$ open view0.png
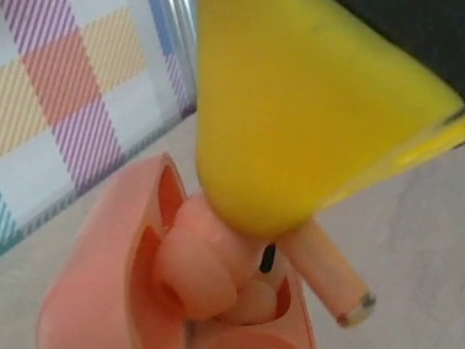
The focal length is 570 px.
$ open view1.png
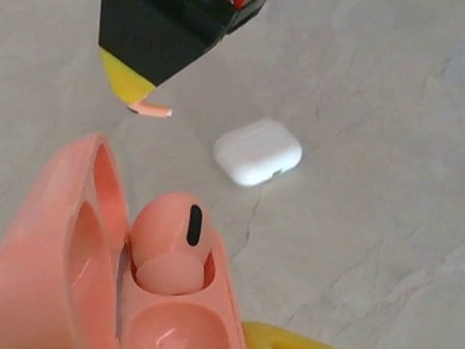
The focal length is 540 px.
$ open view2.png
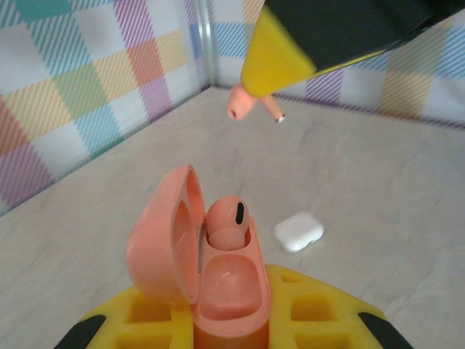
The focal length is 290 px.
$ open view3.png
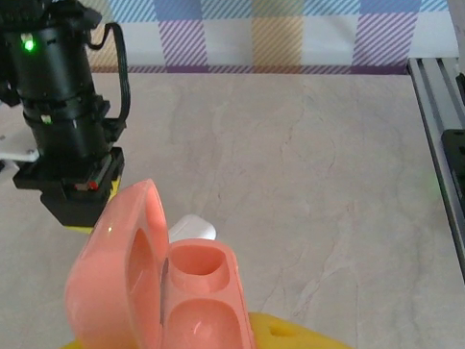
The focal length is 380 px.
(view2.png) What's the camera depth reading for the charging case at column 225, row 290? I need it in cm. 7.4 cm
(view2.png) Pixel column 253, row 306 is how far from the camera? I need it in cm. 6.8 cm
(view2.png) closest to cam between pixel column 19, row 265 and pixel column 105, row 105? Pixel column 19, row 265
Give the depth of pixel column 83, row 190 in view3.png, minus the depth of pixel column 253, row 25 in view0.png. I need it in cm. 23.4 cm
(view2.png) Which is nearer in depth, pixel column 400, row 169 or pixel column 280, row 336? Pixel column 280, row 336
